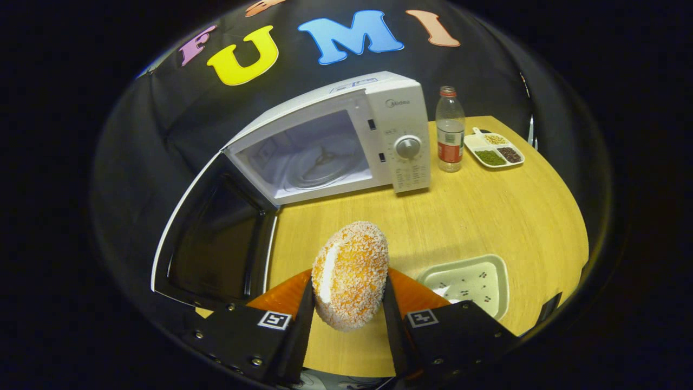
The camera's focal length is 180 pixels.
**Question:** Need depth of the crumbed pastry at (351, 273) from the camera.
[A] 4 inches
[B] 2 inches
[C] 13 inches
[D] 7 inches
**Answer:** [A] 4 inches

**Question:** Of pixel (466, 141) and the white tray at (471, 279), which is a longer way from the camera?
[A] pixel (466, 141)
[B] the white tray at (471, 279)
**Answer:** [A] pixel (466, 141)

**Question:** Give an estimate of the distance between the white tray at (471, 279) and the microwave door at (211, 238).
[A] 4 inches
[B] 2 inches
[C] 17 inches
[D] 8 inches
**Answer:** [C] 17 inches

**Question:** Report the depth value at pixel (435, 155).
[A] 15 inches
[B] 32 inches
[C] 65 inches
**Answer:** [A] 15 inches

